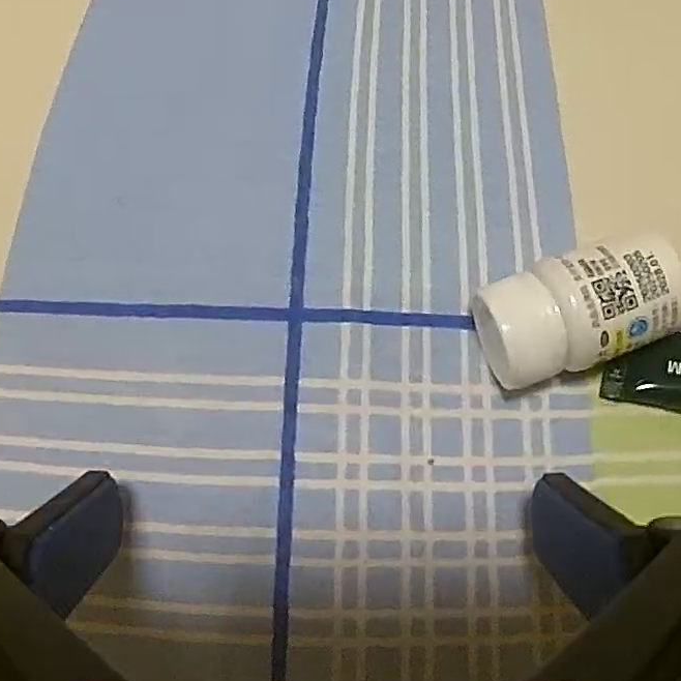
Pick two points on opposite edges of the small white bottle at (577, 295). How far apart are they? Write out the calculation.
Physical size ~ 2.5 cm
Endpoints: (564, 253), (598, 361)
Apparent size = sqrt((598 - 564)**2 + (361 - 253)**2) = 113 px
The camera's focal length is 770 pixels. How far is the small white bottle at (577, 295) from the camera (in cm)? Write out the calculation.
Depth = focal length * physical size / apparent size = 770 * 2.5 / 113 = 17.0 cm
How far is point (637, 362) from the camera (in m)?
0.172
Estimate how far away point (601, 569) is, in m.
0.112
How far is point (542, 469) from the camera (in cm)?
16.9
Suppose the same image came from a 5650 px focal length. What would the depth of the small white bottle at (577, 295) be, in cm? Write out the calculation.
Depth = focal length * physical size / apparent size = 5650 * 2.5 / 113 = 125.0 cm
